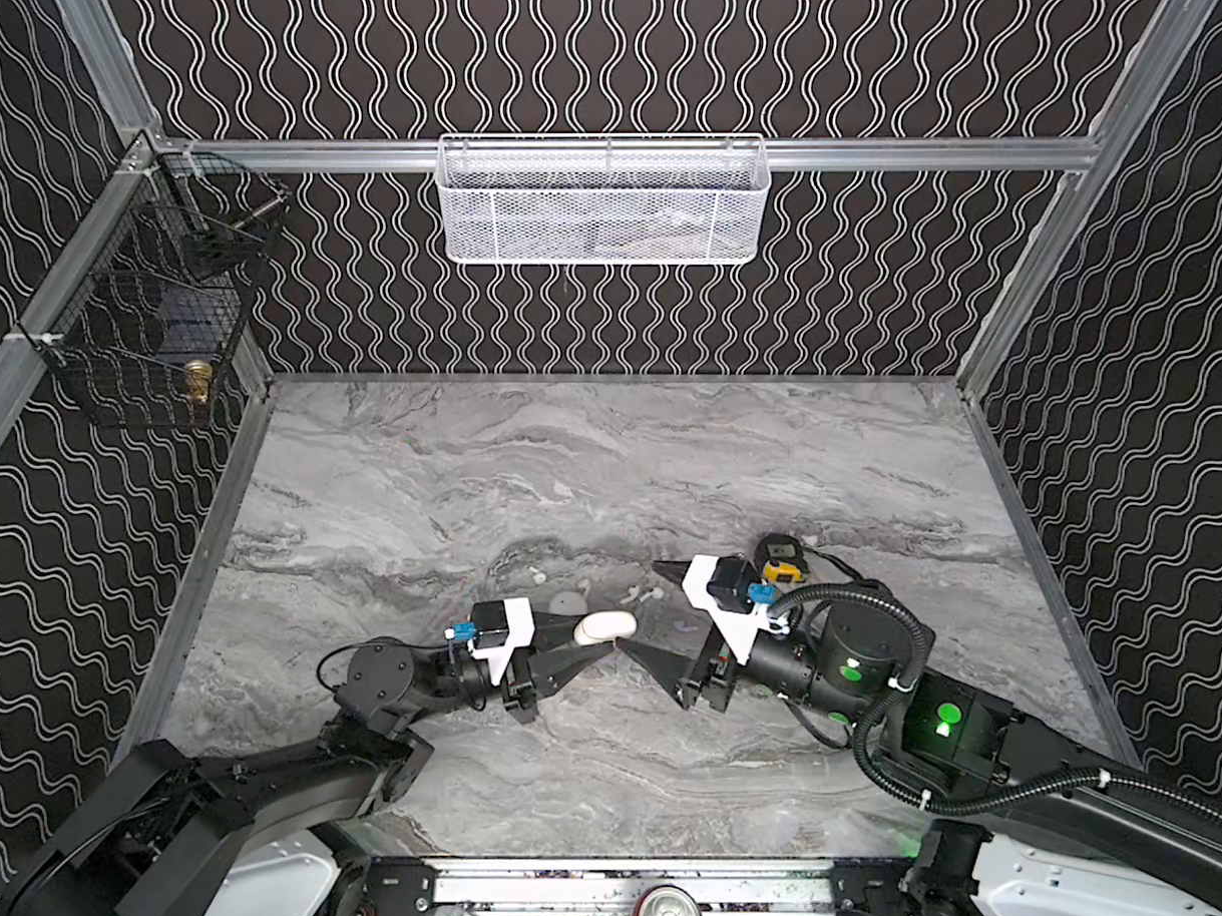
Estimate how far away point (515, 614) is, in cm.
60.5
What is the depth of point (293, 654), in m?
0.931
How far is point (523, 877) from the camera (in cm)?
78.6
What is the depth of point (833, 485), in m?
1.102
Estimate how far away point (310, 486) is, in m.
1.095
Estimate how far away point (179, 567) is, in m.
1.042
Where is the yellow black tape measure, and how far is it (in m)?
(782, 558), 0.997 m
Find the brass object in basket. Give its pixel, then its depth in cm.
(195, 371), 83.9 cm
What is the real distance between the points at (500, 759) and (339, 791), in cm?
30.9
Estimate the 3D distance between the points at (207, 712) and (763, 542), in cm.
73.0
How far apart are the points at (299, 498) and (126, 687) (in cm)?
31.4
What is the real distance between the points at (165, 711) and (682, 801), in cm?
62.6
